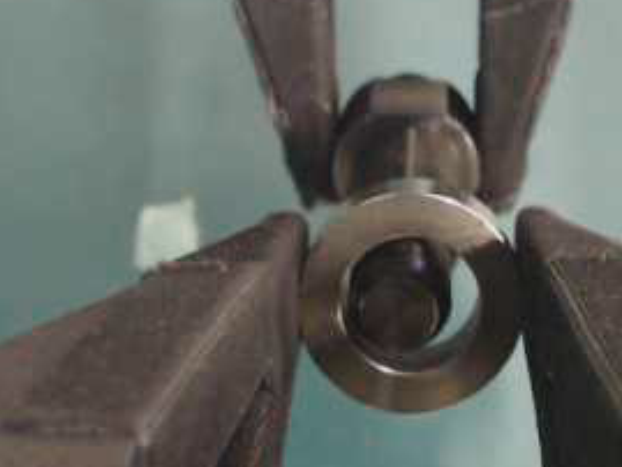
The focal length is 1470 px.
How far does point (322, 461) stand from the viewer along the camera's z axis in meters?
0.269

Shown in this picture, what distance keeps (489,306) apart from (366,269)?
0.047ft

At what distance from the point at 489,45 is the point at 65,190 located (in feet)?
0.432

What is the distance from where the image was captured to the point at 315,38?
7.53 inches

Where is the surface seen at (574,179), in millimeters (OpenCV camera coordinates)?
(56, -12, 312)

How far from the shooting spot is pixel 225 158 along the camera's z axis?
0.308 metres

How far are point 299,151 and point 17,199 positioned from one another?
0.116 meters

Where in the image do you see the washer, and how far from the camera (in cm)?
(410,377), 16.4 cm

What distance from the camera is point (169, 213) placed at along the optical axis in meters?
0.298

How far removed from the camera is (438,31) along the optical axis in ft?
1.099

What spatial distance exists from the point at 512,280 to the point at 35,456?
8.7 centimetres

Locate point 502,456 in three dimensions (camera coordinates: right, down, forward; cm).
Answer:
(3.5, 4.1, 27.2)

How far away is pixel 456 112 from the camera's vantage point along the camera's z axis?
0.193 metres

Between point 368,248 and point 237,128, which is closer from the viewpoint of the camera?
point 368,248

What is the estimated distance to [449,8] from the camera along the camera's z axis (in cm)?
34.0

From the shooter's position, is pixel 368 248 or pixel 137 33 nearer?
pixel 368 248

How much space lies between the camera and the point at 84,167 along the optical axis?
0.303 m

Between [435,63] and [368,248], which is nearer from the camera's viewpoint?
[368,248]
